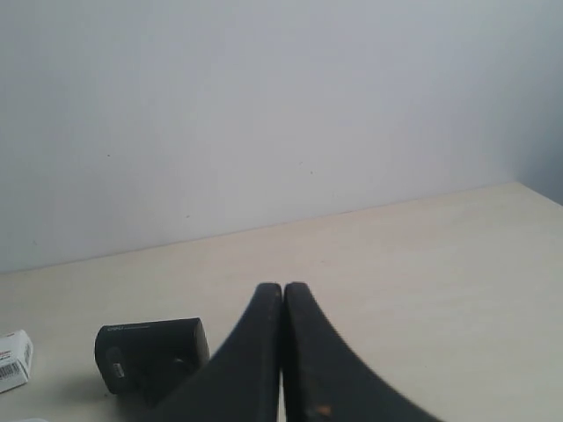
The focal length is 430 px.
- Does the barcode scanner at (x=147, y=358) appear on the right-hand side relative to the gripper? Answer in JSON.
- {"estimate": false}
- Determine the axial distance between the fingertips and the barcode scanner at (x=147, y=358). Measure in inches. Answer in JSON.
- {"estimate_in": 8.5}
